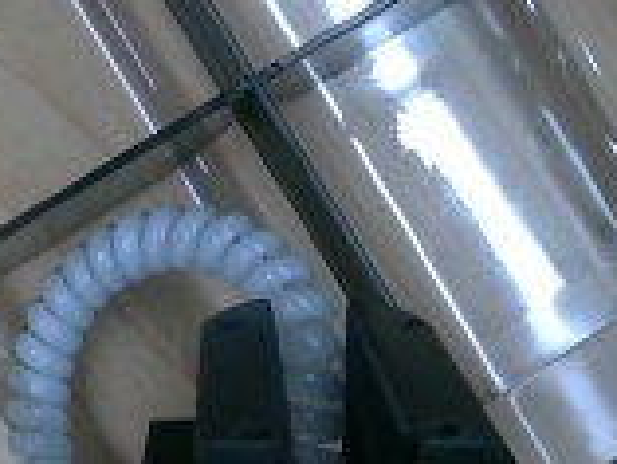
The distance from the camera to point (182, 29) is 13.8cm.
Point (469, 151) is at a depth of 14.5cm.
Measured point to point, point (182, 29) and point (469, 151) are 5.1cm apart.
